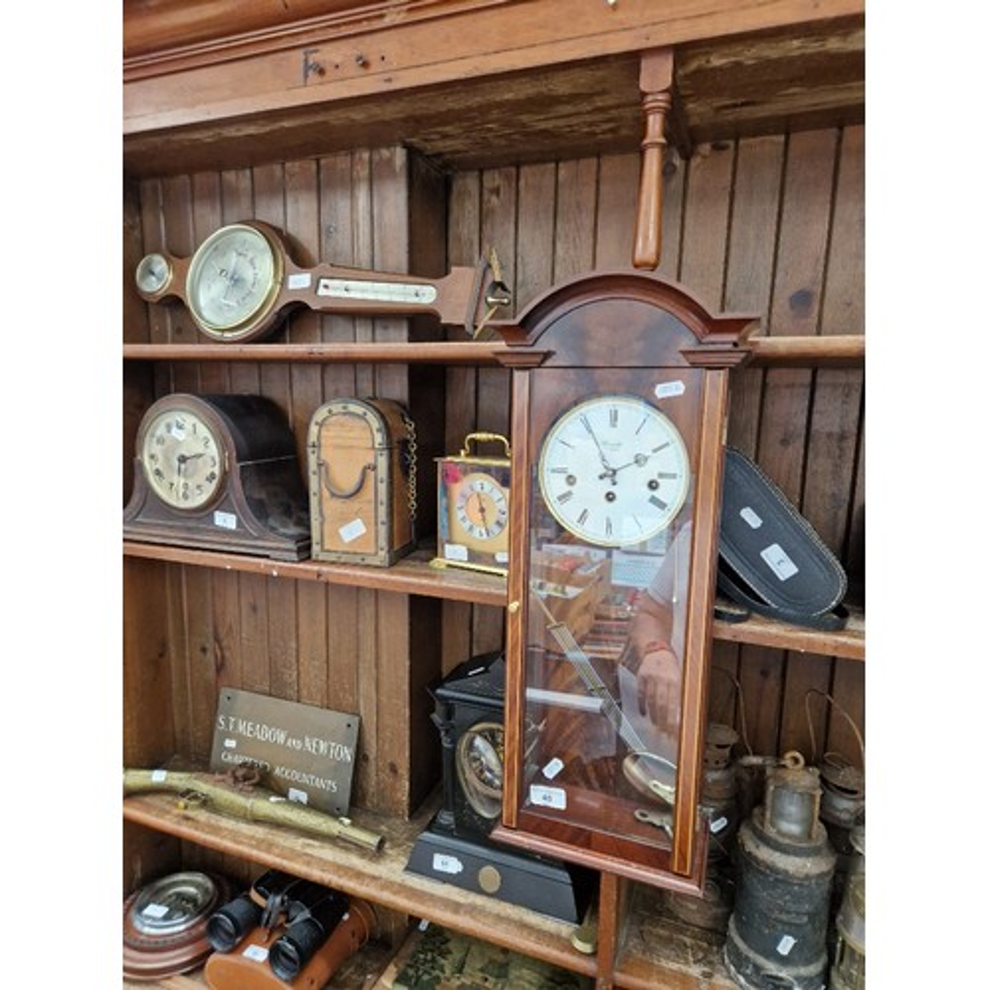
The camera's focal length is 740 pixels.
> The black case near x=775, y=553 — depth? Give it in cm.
84.3 cm
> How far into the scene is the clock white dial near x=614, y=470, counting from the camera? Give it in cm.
82.9 cm
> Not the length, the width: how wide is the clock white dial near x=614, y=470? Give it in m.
0.169 m
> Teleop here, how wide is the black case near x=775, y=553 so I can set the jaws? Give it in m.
0.126 m
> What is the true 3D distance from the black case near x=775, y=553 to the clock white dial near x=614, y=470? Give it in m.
0.209 m
